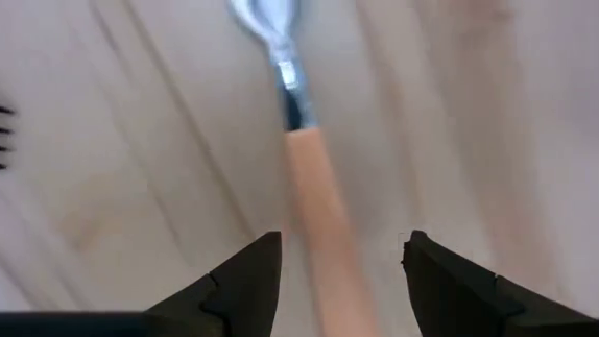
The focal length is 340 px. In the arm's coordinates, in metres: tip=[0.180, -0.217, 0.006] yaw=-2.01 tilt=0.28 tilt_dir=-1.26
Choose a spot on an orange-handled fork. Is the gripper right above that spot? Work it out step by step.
Orange-handled fork: at (316, 209)
Going straight down, the gripper lands at: (332, 236)
Gap right in the image ≈ -0.006 m
Gap up in the image ≈ 0.010 m
Image right, in the arm's axes = (cos(yaw), sin(yaw)) = (cos(-2.01), sin(-2.01)) = (-0.425, -0.905)
Image up, in the arm's axes = (-sin(yaw), cos(yaw)) = (0.905, -0.425)
Move = gap right × image right + gap up × image up = -0.006 × (-0.425, -0.905) + 0.010 × (0.905, -0.425) = (0.012, 0.001) m
New position = tip + move = (0.180, -0.217) + (0.012, 0.001) = (0.192, -0.216) m
Length of the move = √(0.012² + 0.001²) = 0.012 m
Lined up (within 0.02 m)? 0.012 < 0.02, so yes
